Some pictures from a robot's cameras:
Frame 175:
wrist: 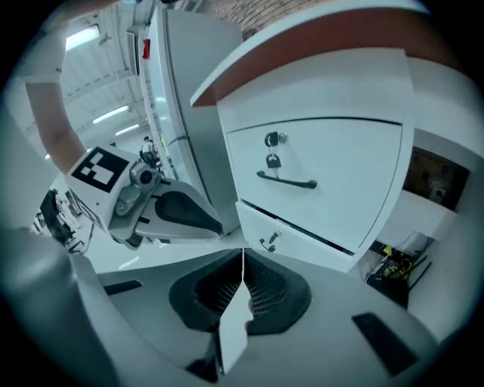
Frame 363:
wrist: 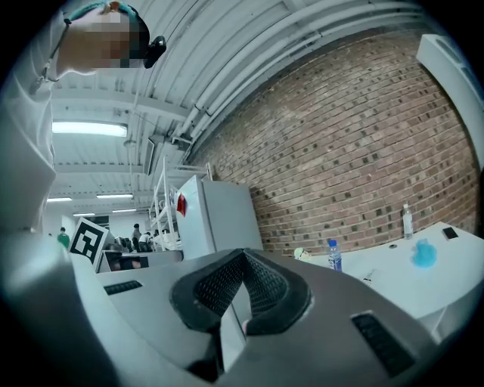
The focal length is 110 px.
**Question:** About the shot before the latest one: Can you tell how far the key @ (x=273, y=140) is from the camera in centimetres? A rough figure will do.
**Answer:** 16

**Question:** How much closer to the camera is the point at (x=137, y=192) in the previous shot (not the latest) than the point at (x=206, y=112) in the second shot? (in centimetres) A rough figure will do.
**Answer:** 111

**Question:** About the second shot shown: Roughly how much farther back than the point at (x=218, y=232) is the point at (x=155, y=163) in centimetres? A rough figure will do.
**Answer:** 135

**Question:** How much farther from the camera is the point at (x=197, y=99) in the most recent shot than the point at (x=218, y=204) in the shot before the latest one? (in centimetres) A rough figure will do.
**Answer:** 68

